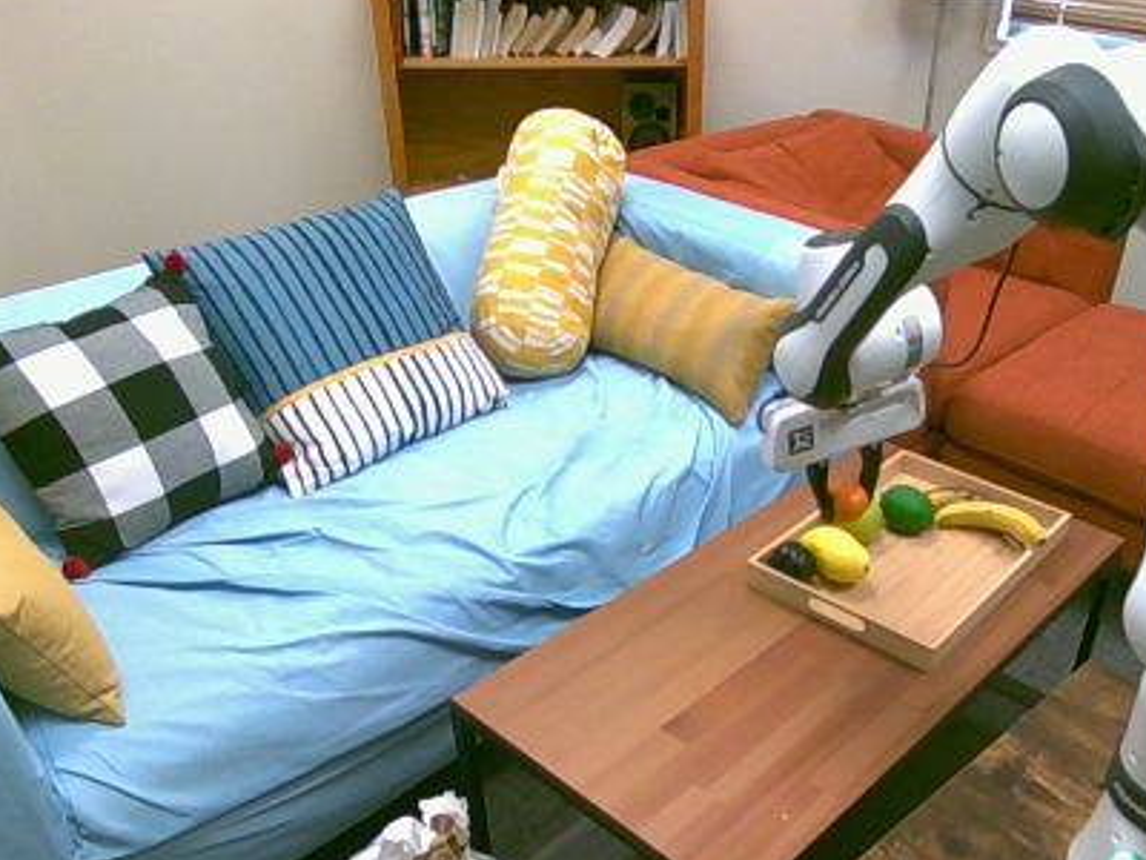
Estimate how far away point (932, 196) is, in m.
0.953
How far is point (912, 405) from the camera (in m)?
1.330
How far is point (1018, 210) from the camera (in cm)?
92.8
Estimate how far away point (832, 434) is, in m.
1.311
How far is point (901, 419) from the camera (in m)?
1.335
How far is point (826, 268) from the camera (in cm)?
118.2
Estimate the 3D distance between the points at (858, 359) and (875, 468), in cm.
28.5
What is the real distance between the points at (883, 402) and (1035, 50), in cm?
51.1
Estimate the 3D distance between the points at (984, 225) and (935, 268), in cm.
5.7
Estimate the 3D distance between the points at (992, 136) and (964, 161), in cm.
3.9
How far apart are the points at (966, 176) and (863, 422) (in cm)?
41.6
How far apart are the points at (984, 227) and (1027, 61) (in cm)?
13.7
